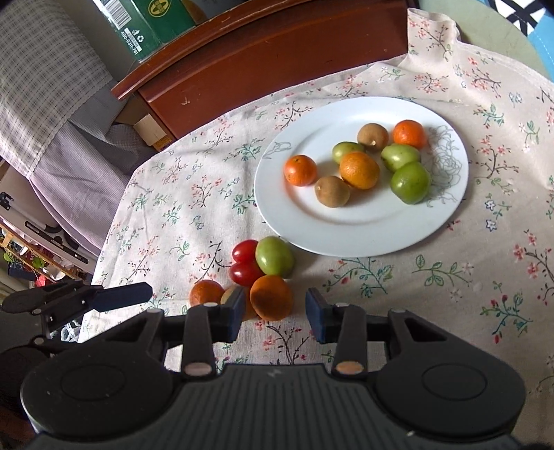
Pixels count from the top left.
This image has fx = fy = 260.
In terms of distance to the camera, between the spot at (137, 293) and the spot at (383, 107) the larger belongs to the spot at (383, 107).
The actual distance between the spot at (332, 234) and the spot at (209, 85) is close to 30 cm.
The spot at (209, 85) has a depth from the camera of 33 cm.
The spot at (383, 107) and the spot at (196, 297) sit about 27 cm from each other.
